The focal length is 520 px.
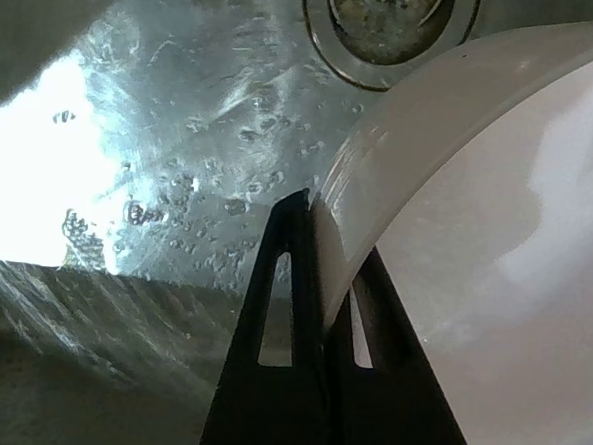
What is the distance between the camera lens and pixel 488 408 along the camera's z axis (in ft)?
0.557

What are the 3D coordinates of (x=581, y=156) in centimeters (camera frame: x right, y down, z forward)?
(8.3, -1.9, 15.7)

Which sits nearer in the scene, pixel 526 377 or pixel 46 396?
pixel 526 377

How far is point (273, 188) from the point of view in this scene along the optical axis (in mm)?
348

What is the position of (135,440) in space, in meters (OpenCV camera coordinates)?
(-0.093, 0.126, 0.288)

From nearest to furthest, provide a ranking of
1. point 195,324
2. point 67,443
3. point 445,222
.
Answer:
point 445,222, point 67,443, point 195,324

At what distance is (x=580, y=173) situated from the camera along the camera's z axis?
160mm

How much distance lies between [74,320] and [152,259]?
0.219 ft

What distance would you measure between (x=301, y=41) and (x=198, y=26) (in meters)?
0.064

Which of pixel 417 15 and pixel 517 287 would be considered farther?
pixel 417 15

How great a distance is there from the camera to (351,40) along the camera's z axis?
13.07 inches

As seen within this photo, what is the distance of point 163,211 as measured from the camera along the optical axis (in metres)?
0.329

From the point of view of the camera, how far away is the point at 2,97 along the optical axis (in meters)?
0.280

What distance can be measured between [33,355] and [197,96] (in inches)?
7.76

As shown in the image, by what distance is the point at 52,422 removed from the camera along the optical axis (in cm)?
28.1

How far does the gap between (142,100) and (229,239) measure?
107 millimetres

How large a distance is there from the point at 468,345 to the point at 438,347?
1.1cm

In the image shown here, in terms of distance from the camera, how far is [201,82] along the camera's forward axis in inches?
12.24

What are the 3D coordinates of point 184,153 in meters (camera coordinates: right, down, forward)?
(-0.071, -0.044, 0.321)

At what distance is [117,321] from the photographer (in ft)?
1.124

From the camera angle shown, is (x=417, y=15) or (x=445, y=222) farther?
(x=417, y=15)

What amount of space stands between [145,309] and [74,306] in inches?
1.82

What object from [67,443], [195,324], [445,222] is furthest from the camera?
[195,324]
